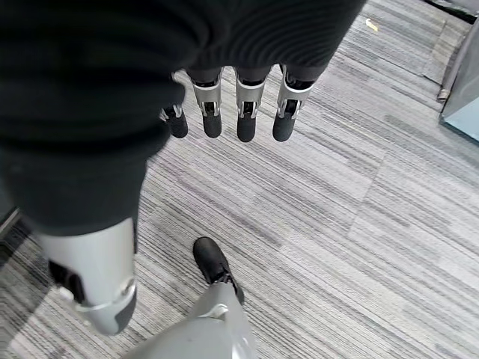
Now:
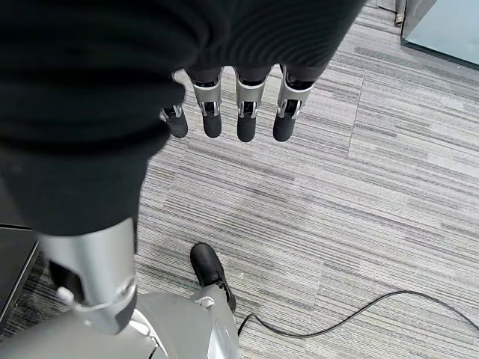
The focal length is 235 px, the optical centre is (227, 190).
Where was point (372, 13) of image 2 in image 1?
[414, 80]
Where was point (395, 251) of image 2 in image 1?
out of view
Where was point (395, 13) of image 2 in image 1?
[440, 86]
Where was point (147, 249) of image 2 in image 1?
hidden
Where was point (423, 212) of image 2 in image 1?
[419, 325]
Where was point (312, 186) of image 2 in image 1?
[298, 260]
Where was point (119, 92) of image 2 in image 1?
on the gripper
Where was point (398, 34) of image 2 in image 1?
[438, 110]
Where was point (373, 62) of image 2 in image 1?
[402, 136]
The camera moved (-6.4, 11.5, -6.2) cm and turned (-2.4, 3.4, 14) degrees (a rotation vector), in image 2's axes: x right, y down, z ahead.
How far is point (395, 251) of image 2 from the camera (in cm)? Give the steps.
In image 1: out of view, so can't triangulate
Depth ≈ 60.6 cm
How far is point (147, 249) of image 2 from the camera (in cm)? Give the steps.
In image 1: hidden, so can't triangulate
Depth ≈ 61.5 cm
